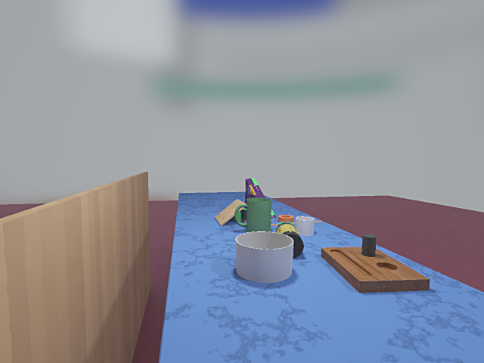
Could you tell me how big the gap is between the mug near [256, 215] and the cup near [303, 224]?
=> 7.1 centimeters.
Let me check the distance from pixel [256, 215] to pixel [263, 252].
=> 28.0 centimeters.
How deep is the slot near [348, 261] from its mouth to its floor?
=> 0.4 centimeters.
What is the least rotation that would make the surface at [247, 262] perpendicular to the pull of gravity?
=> 88 deg.
